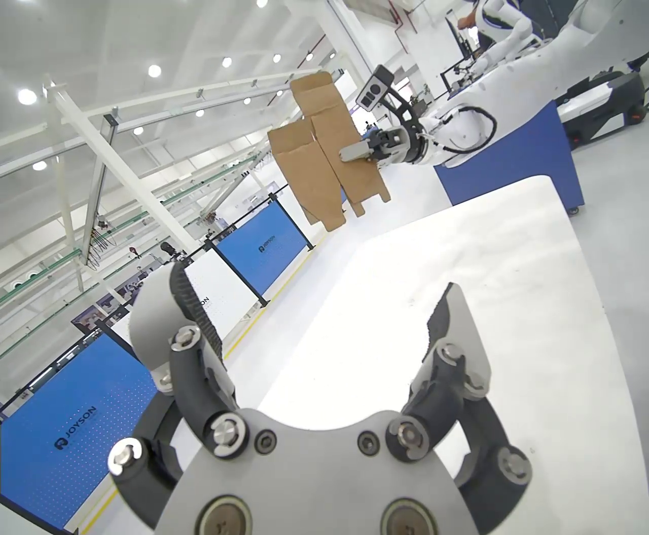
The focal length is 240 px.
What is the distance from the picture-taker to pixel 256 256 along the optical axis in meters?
3.605

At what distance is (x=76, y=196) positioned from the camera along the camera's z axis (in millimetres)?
4064

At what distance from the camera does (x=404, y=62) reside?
5.915 metres

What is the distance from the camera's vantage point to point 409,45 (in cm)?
552.5

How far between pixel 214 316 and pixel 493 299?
311.4 centimetres

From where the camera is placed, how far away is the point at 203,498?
0.159 feet

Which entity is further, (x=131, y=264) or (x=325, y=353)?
(x=131, y=264)

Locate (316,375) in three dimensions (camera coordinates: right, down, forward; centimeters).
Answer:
(0.2, 22.1, 52.5)

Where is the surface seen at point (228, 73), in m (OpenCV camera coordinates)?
(-1.819, -4.202, 4.871)

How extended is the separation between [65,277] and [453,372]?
6.692 meters

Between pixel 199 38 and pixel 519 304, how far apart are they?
18.712ft

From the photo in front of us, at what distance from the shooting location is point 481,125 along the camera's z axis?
404 millimetres

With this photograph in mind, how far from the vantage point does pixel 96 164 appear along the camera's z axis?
3592mm

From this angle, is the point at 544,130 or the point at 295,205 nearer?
the point at 544,130

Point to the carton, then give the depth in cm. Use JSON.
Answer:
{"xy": [325, 152], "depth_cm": 38.1}

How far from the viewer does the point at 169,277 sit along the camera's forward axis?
0.096m

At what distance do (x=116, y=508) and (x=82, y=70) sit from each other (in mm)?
4936

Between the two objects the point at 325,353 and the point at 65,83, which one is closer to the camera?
the point at 325,353
